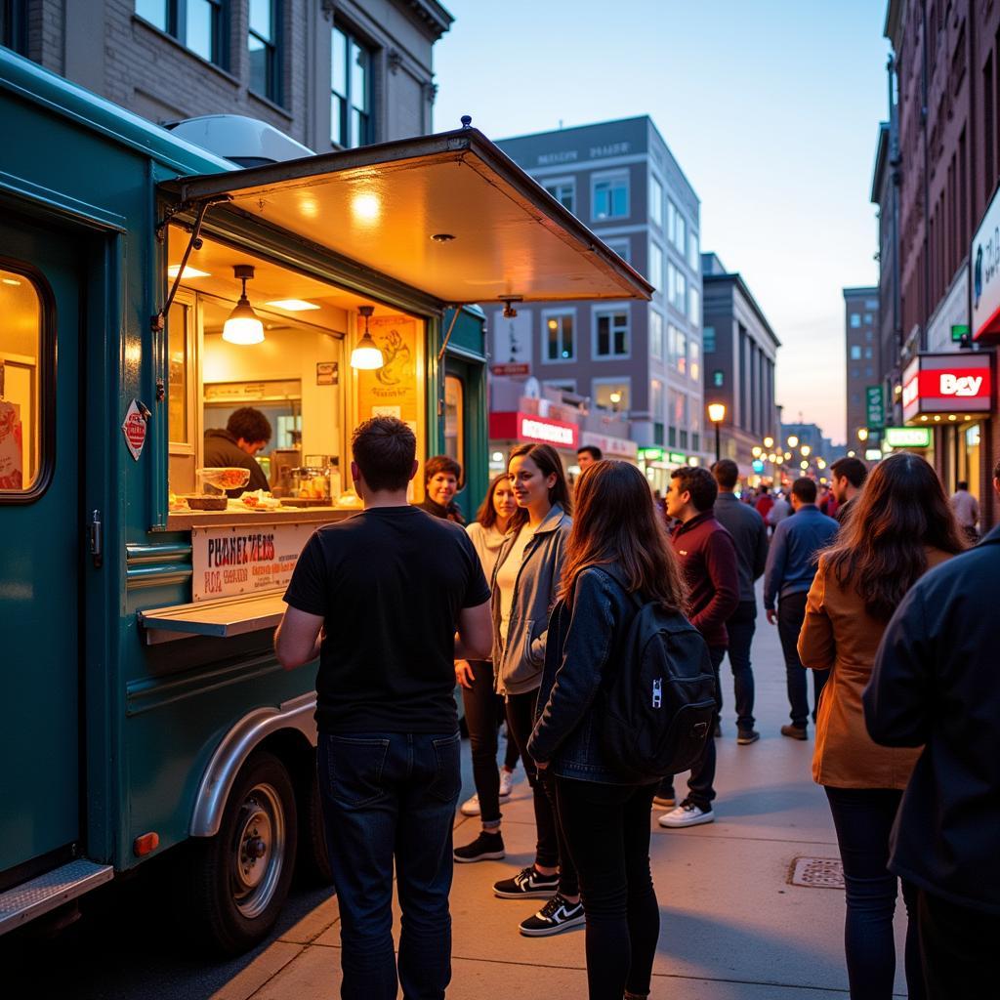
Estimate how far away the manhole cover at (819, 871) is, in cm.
485.9
